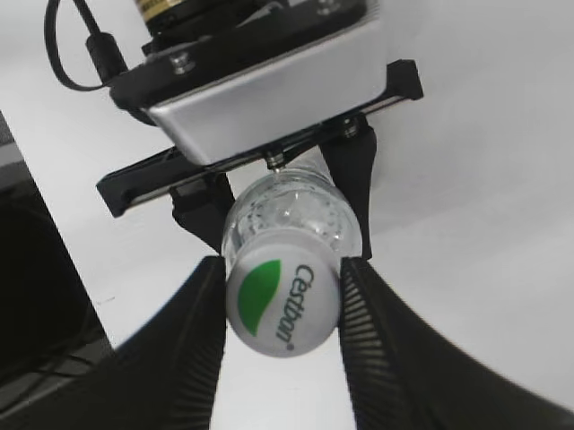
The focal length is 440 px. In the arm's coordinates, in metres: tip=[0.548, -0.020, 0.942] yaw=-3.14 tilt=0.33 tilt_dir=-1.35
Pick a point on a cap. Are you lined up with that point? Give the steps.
Cap: at (282, 307)
Spot straight below the gripper: (285, 290)
Offset right in the image ≈ 0.000 m
Offset up in the image ≈ 0.000 m
Image right, in the arm's axes = (cos(yaw), sin(yaw)) = (cos(-3.14), sin(-3.14)) = (-1.000, -0.002)
Image up, in the arm's axes = (-sin(yaw), cos(yaw)) = (0.002, -1.000)
Move = offset right · image right + offset up · image up = 0.000 · (-1.000, -0.002) + 0.000 · (0.002, -1.000) = (0.000, 0.000) m
Target = tip + move = (0.548, -0.020) + (0.000, 0.000) = (0.548, -0.020) m
Distance to move = √(0.000² + 0.000²) = 0.000 m
Lined up (within 0.02 m)? 0.000 < 0.02, so yes
